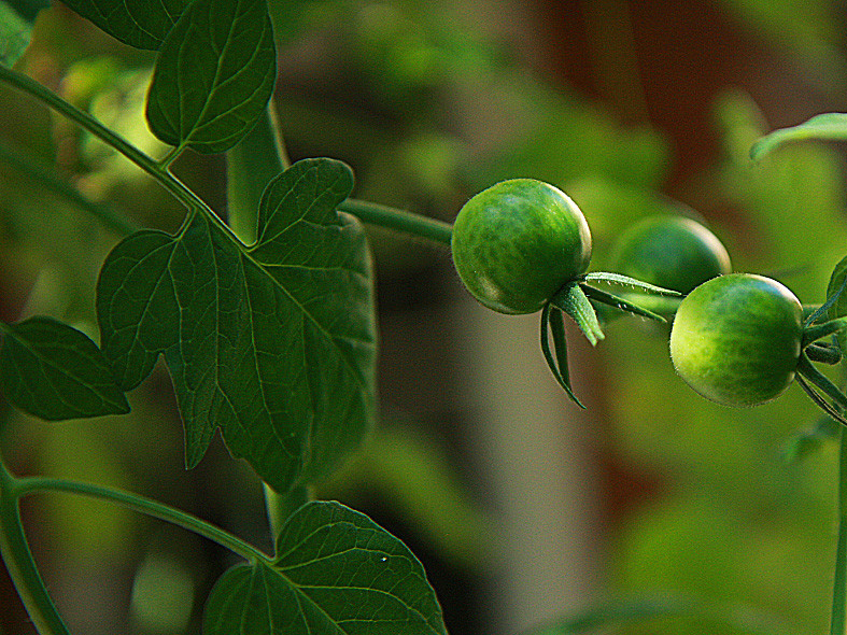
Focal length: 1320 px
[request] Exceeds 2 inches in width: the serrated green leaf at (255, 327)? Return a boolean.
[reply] False
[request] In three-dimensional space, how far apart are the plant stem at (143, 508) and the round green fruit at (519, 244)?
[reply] 3 inches
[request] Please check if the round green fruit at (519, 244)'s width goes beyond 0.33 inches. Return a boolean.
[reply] True
